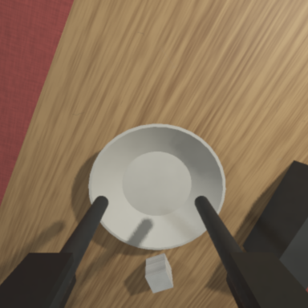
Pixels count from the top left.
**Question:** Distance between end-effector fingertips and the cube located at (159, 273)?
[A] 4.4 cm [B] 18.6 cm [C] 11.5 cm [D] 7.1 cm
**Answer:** C

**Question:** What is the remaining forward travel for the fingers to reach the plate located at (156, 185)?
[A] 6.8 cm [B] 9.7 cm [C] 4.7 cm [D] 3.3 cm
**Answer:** C

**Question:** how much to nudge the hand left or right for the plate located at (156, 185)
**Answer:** right: 0.6 cm

